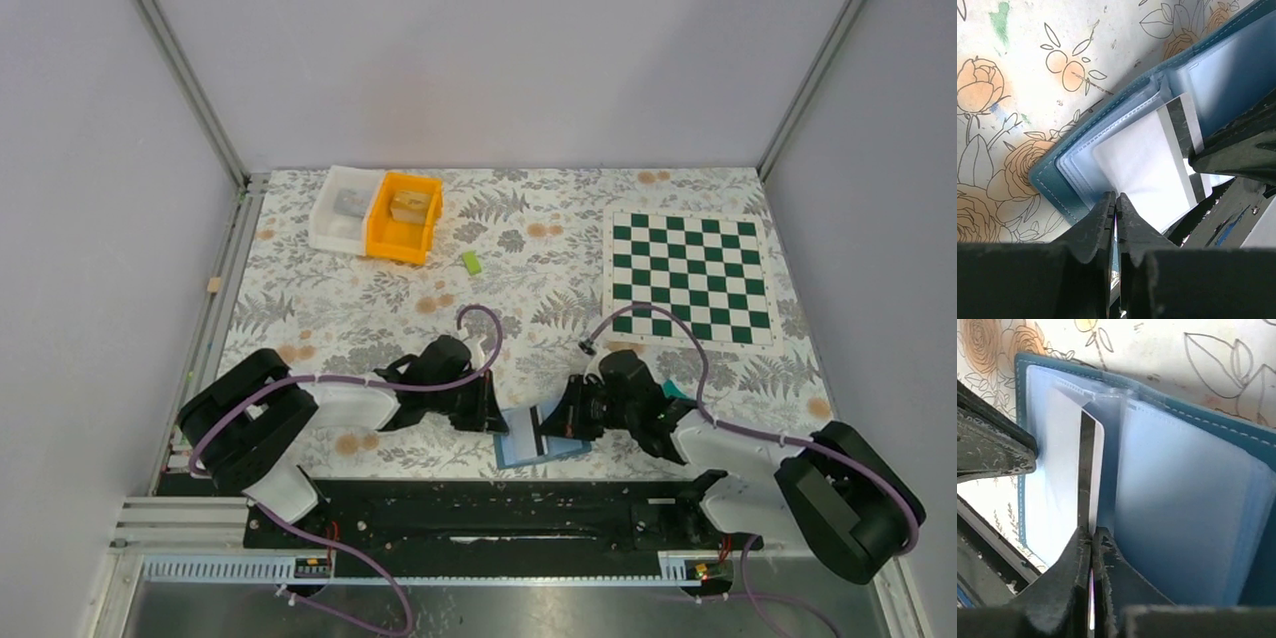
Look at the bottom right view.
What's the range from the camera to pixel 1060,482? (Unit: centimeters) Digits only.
17.3
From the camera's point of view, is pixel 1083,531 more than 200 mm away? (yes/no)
no
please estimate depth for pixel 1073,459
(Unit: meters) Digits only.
0.161
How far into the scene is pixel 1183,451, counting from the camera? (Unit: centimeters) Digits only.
12.4
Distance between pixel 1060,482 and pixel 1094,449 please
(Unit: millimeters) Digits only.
32
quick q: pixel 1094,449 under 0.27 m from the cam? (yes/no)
yes
